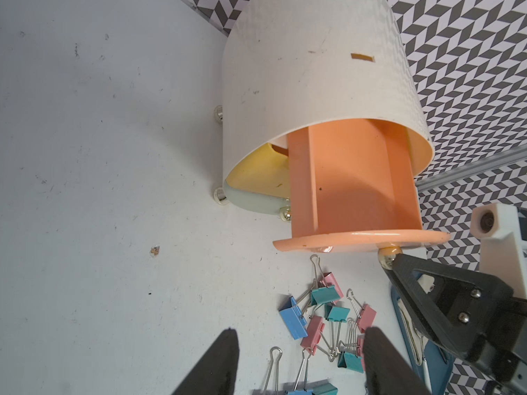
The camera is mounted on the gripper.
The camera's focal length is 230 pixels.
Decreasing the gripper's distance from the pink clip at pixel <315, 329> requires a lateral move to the right.
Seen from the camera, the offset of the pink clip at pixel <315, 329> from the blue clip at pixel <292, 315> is 3.9 centimetres to the right, 3.5 centimetres down and 3.1 centimetres forward.
